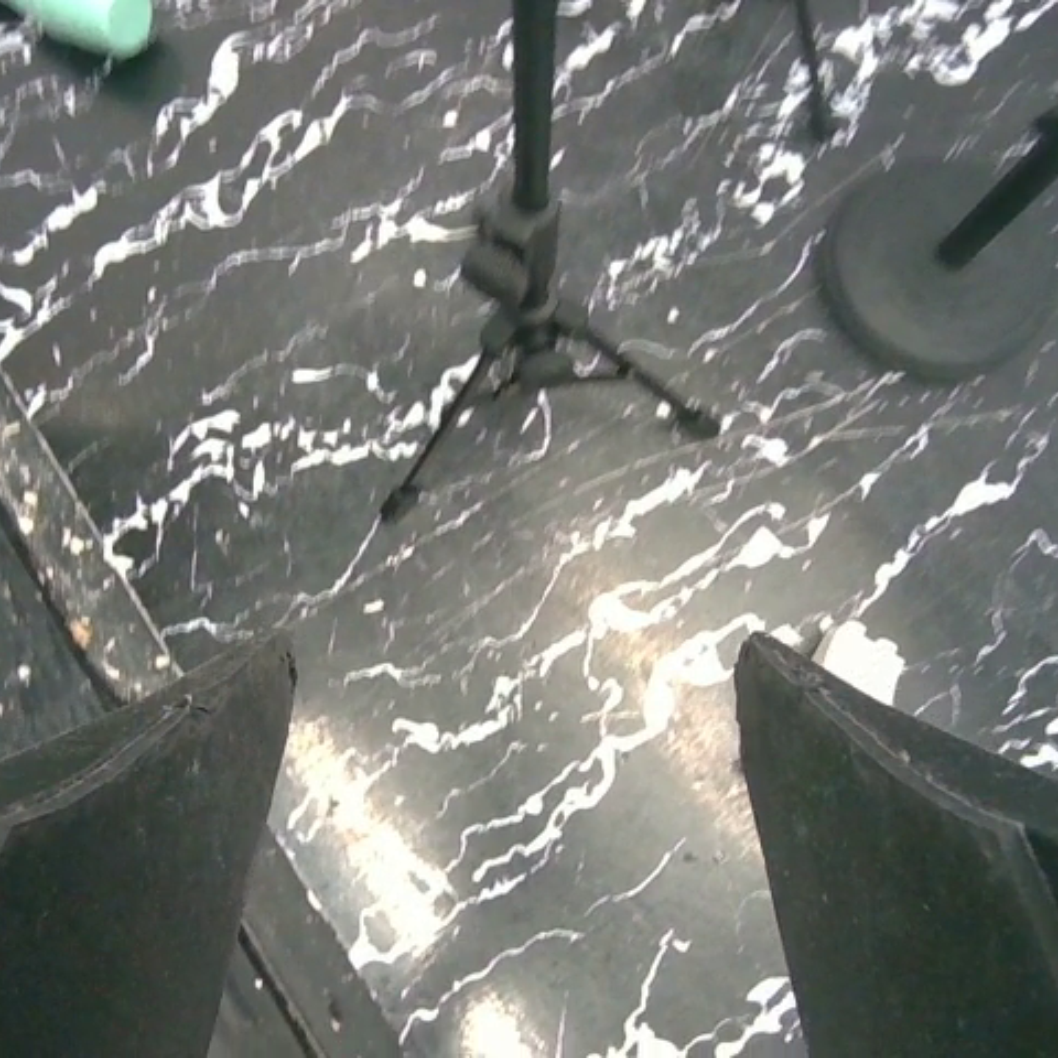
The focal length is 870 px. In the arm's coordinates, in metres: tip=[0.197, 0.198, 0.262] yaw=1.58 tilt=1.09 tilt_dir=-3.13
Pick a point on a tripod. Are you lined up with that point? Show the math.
Tripod: pixel (510, 263)
Spot straight below the gripper: (514, 703)
Offset right in the image ≈ -0.001 m
Offset up in the image ≈ 0.128 m
Image right, in the arm's axes = (cos(yaw), sin(yaw)) = (cos(1.58), sin(1.58)) = (-0.009, 1.000)
Image up, in the arm's axes = (-sin(yaw), cos(yaw)) = (-1.000, -0.009)
Move = offset right × image right + offset up × image up = -0.001 × (-0.009, 1.000) + 0.128 × (-1.000, -0.009) = (-0.128, -0.002) m
New position = tip + move = (0.197, 0.198) + (-0.128, -0.002) = (0.069, 0.196) m
Length of the move = √((-0.128)² + (-0.002)²) = 0.128 m
Lined up (within 0.02 m)? 0.128 ≥ 0.02, so no
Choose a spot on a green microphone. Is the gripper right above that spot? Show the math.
Green microphone: pixel (124, 34)
Spot straight below the gripper: (514, 703)
Offset right in the image ≈ -0.199 m
Offset up in the image ≈ 0.330 m
Image right, in the arm's axes = (cos(yaw), sin(yaw)) = (cos(1.58), sin(1.58)) = (-0.009, 1.000)
Image up, in the arm's axes = (-sin(yaw), cos(yaw)) = (-1.000, -0.009)
Move = offset right × image right + offset up × image up = -0.199 × (-0.009, 1.000) + 0.330 × (-1.000, -0.009) = (-0.328, -0.202) m
New position = tip + move = (0.197, 0.198) + (-0.328, -0.202) = (-0.131, -0.004) m
Length of the move = √((-0.328)² + (-0.202)²) = 0.385 m
Lined up (within 0.02 m)? 0.385 ≥ 0.02, so no
